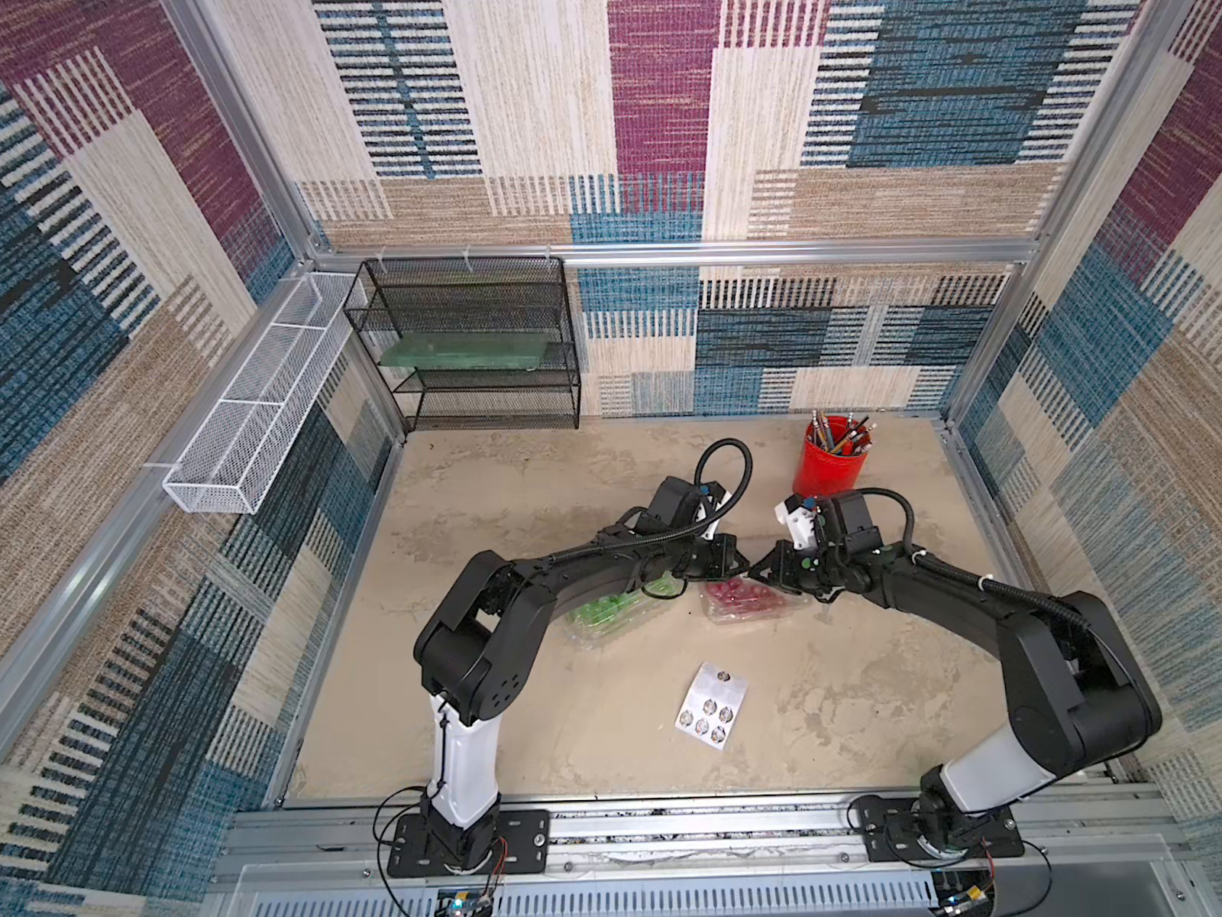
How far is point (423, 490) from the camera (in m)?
1.128
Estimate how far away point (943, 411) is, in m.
1.263
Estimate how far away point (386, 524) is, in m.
1.081
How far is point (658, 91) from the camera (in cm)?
78.3
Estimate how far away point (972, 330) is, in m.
1.119
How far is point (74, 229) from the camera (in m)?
0.569
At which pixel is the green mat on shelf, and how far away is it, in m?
(419, 351), 0.993 m
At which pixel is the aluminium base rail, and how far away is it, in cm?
(754, 859), 74.1 cm
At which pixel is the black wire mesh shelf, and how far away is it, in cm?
(492, 345), 99.9 cm
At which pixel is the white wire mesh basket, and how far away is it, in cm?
(224, 474), 70.4 cm
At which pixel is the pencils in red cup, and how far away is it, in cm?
(856, 439), 98.5 cm
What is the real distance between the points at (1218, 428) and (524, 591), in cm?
81.1
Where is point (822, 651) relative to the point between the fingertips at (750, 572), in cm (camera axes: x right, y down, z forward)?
11.3, 12.3, -0.5
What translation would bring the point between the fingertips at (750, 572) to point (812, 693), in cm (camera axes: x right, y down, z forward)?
8.6, 17.5, -4.2
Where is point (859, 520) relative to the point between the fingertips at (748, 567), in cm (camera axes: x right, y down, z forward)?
11.8, -8.6, -16.1
